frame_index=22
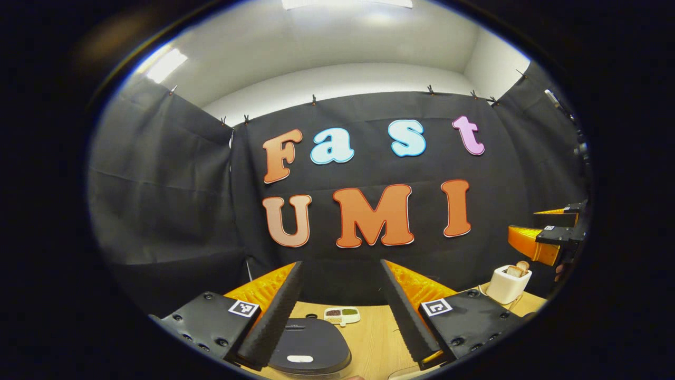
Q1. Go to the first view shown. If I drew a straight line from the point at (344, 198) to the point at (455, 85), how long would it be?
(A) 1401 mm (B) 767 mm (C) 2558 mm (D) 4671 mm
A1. A

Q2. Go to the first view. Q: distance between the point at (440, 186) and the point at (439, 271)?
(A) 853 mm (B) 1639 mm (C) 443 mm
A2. C

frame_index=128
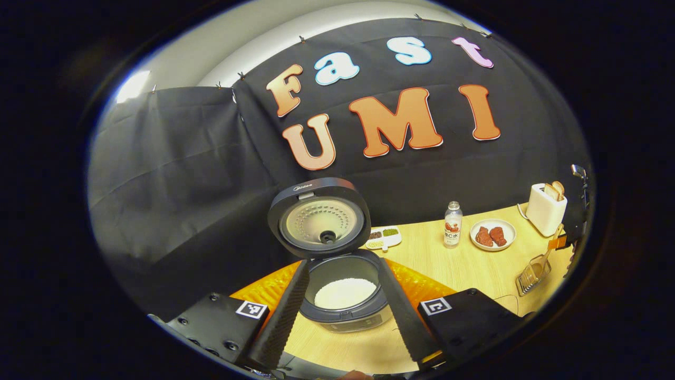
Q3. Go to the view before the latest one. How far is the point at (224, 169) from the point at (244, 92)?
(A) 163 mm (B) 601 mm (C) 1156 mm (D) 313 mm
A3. C

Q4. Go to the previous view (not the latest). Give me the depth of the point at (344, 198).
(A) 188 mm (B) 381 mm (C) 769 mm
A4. C

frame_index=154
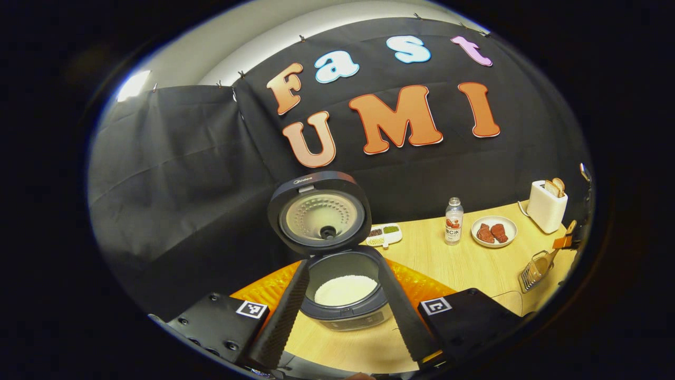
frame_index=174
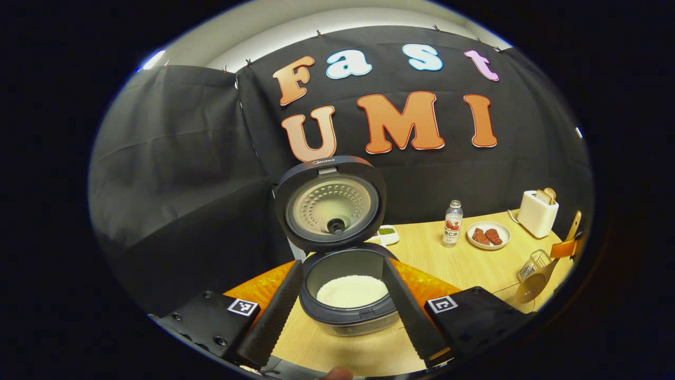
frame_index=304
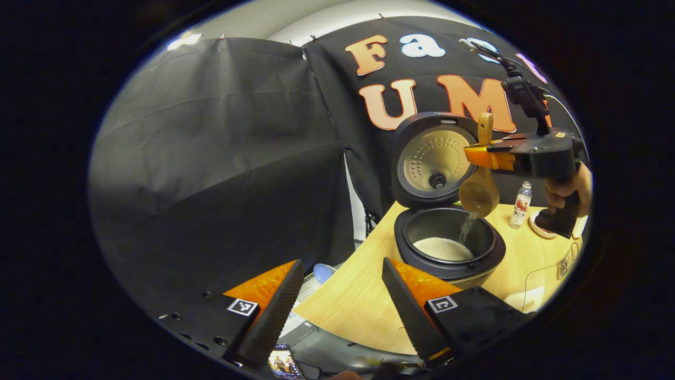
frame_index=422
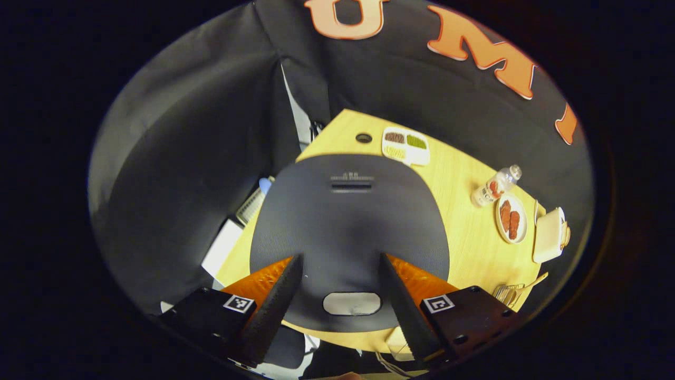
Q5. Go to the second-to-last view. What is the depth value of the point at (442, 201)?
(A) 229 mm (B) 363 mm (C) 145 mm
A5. B

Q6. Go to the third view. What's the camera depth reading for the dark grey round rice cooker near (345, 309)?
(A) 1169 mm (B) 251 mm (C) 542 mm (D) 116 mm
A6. B

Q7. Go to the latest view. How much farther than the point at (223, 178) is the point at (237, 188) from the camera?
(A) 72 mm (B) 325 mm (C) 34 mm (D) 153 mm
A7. D

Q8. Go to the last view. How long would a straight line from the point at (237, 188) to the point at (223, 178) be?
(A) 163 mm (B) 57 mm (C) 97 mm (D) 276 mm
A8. A

